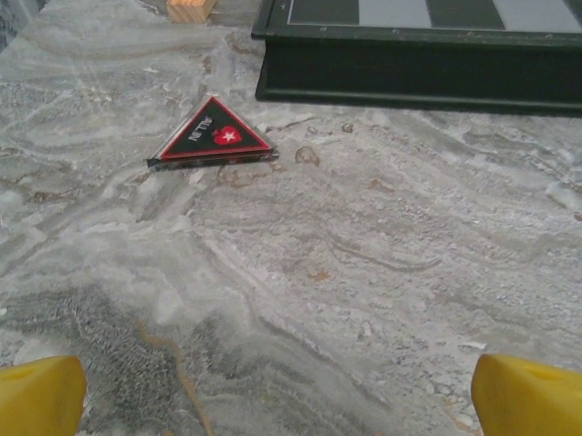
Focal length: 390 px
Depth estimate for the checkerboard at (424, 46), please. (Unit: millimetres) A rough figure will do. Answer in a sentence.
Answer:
I'd estimate 209 mm.
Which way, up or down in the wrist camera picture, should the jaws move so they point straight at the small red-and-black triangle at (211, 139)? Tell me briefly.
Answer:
Up from the camera's view.
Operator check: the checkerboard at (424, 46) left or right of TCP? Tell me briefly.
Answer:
Right, as far as I can tell.
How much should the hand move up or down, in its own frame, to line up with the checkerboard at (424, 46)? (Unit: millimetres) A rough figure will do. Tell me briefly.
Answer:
Looks like 73 mm up.
